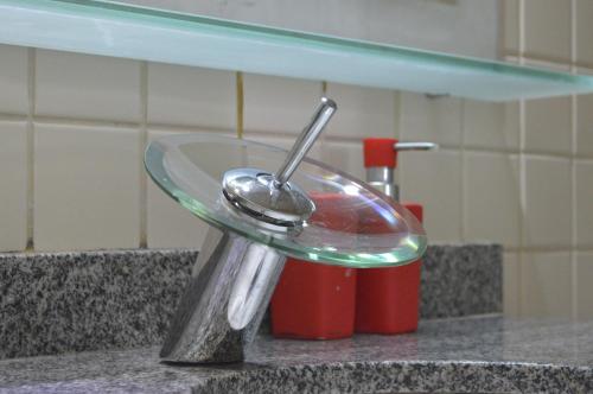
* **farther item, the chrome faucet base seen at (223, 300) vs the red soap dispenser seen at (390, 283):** red soap dispenser
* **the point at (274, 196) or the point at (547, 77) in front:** point at (274, 196)
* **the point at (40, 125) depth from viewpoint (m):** 1.083
